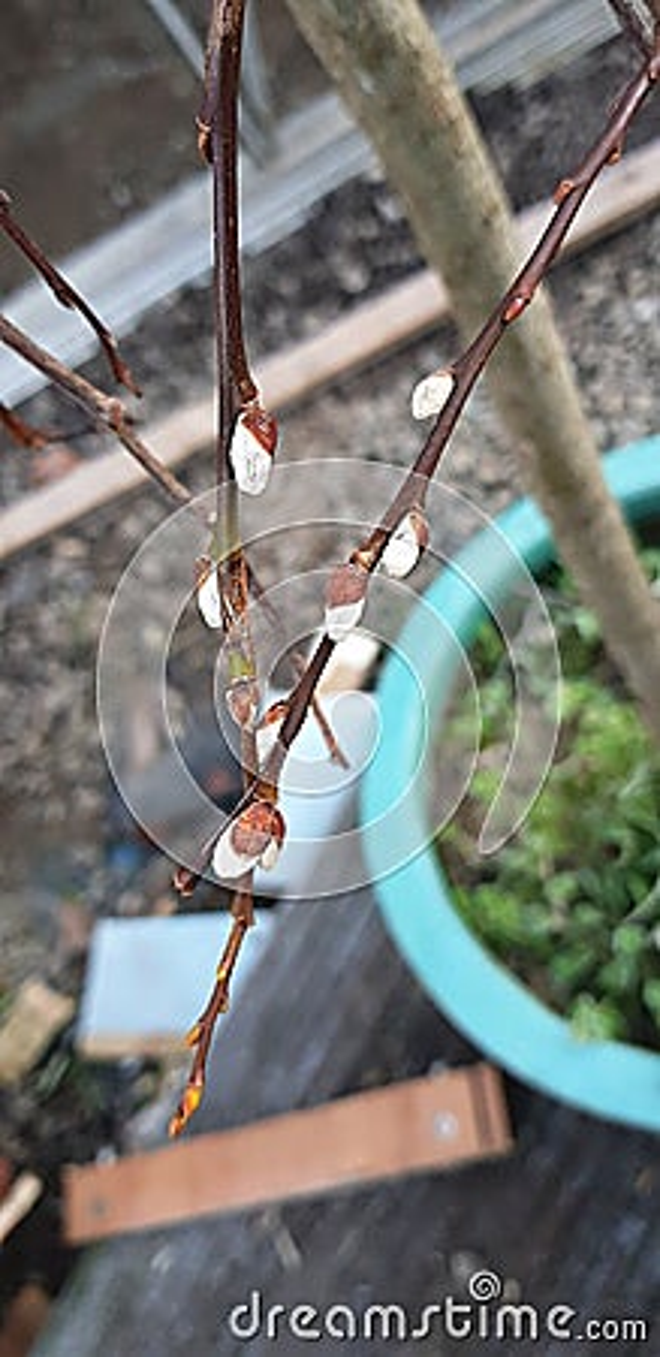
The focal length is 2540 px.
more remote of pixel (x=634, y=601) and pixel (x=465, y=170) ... pixel (x=634, y=601)
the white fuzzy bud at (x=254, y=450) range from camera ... 17.6 inches
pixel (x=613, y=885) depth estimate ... 26.1 inches
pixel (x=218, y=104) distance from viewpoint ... 16.9 inches
